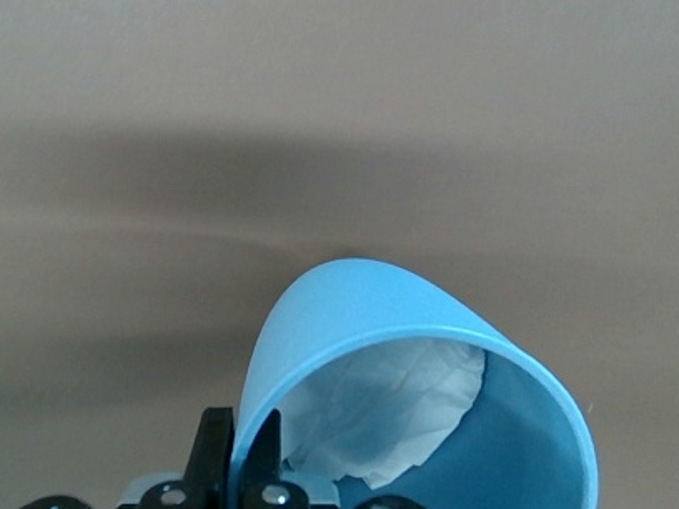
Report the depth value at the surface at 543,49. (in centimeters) Approximately 25.7 centimeters.
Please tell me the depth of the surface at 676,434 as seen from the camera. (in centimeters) It's roughly 34.5 centimeters from the lens.
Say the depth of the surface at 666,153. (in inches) The depth is 11.3 inches.
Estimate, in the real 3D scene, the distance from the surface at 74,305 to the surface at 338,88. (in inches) They're about 5.2 inches apart.
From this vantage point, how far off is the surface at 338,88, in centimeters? About 24.3 centimeters from the camera.
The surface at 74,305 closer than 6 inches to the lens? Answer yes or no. no
